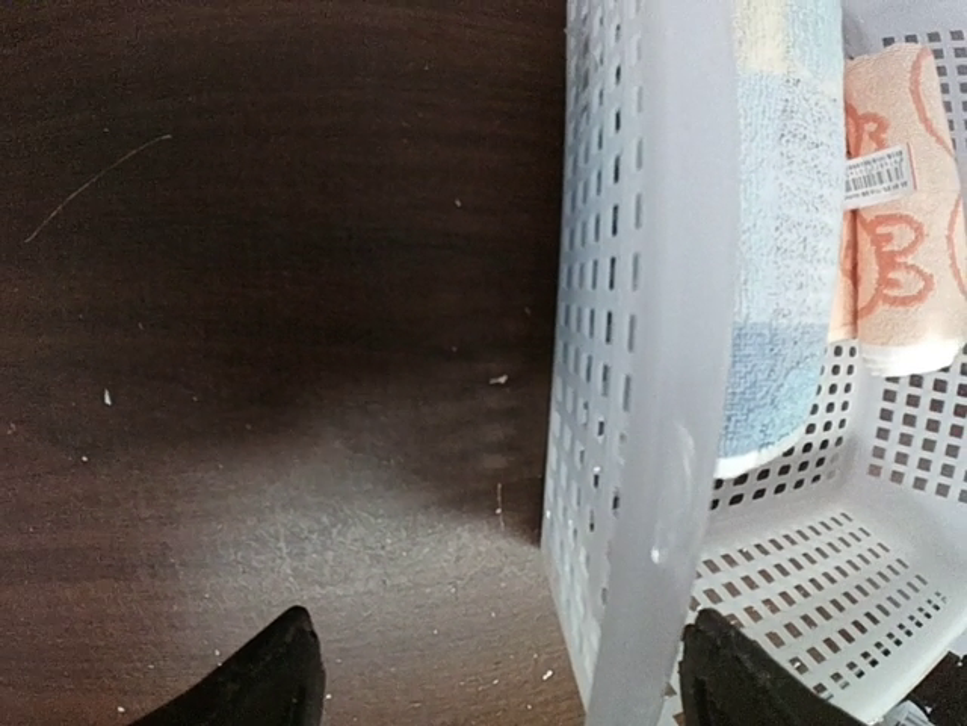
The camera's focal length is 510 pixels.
Which side, left or right, should the arm veer to deliberately nudge the white slotted basket @ (834,555)?

right

Looking at this photo directly, which side of the picture is the white slotted basket @ (834,555) on, right or left?

right

